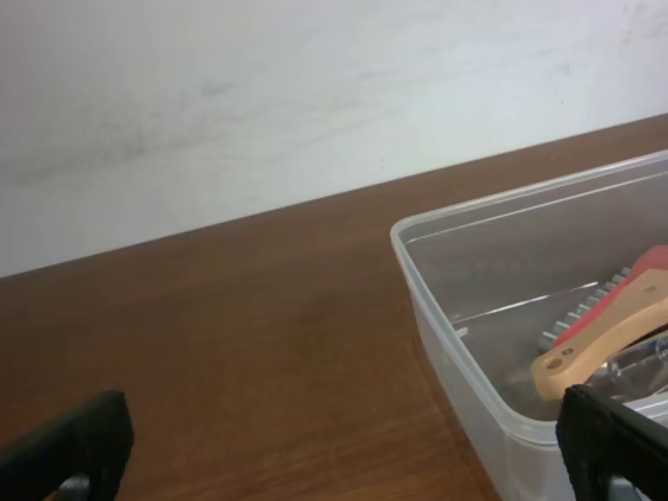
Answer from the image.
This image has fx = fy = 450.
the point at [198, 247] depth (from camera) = 58 cm
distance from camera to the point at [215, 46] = 53 cm
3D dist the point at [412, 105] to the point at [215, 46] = 26 cm
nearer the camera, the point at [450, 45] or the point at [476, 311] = the point at [476, 311]
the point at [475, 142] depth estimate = 63 cm
